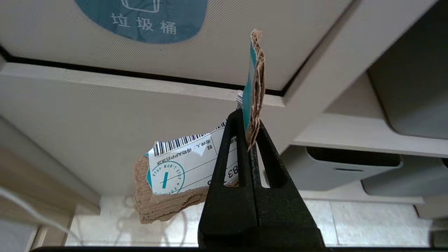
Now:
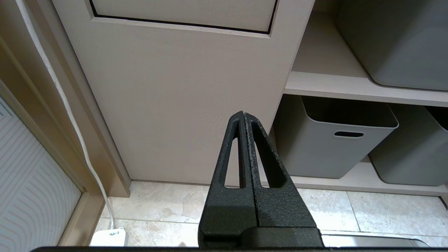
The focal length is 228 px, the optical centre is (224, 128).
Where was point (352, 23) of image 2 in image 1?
hidden
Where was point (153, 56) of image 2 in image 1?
[115, 117]
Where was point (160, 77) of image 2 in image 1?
[127, 134]
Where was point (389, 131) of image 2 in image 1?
[389, 169]
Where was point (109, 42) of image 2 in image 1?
[42, 102]
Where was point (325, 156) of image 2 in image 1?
[317, 180]
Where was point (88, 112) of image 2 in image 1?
[28, 168]
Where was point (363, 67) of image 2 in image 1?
[379, 101]
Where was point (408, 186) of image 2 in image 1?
[388, 197]
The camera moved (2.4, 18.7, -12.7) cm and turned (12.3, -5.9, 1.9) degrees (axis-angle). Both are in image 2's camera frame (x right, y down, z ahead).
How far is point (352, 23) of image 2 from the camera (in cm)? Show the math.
Match in image 1: hidden, so can't triangulate
Estimated depth ≈ 62.8 cm
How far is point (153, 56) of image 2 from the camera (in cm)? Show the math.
Match in image 1: (115, 117)
Lens distortion: small
With the camera's turn undone = (115, 117) rotated by (-12.3, 5.9, -1.9) degrees = (142, 169)
Parallax in y = 169 - 56 = 113 px
Pixels from centre = 169 - 128 = 41 px
Depth = (focal length × move down - pixels from centre × move ahead) / parallax = (228 × 18.7 - 41 × (-12.7)) / 113 = (4263.6 - (-520.7)) / 113 = 4784.3 / 113 = 42.3 cm
